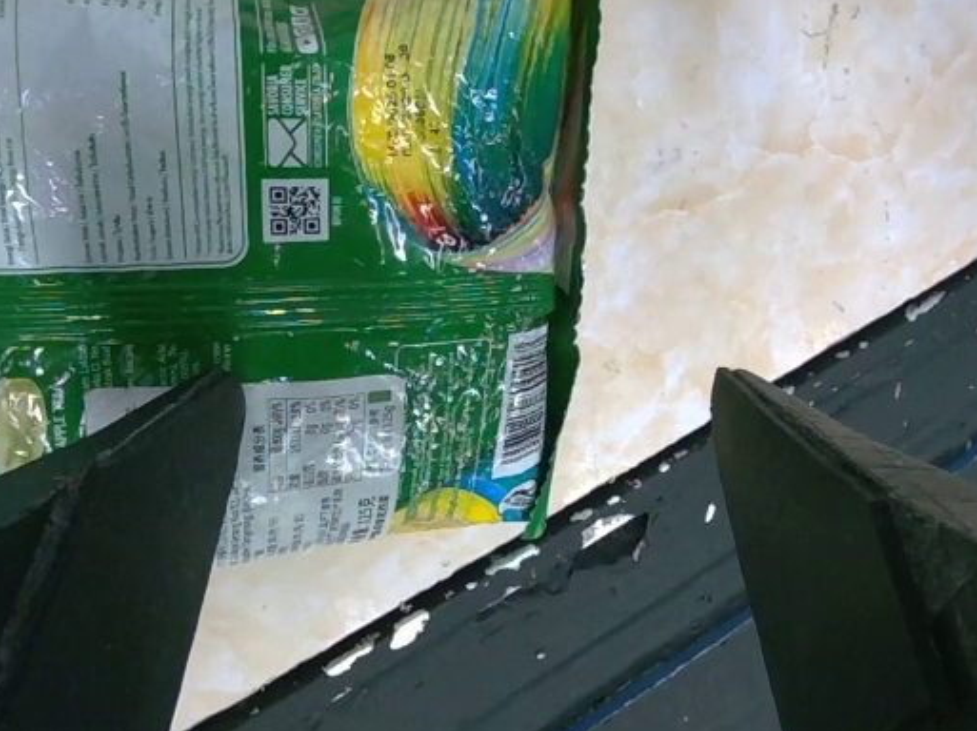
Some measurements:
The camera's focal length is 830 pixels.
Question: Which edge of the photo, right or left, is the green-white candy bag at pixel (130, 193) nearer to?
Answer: left

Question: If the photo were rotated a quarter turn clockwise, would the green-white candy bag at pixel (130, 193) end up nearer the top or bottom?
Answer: top

